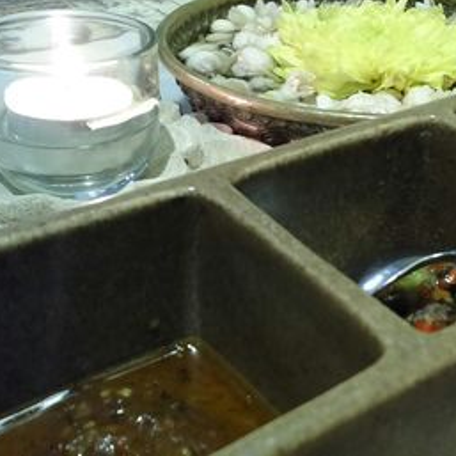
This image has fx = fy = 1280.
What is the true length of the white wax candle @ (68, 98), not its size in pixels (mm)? It measures roughly 37 mm.
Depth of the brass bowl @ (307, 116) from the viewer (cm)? Close to 37.3 cm.
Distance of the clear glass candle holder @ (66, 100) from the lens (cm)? I'd estimate 36.9 cm.
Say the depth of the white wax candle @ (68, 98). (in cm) Around 37.0 cm.
